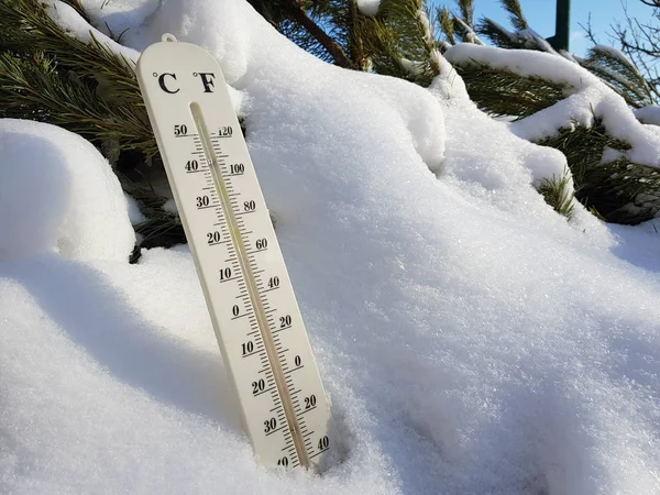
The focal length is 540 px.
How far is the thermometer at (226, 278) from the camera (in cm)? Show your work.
Endpoints: (166, 35), (303, 467)
Real size ≈ 20.0 cm
Size in pixels = √((303 − 166)² + (467 − 35)²) = 453 px
Distance = focal length × real size ÷ size in pixels = 540 × 20.0 ÷ 453 = 23.8 cm
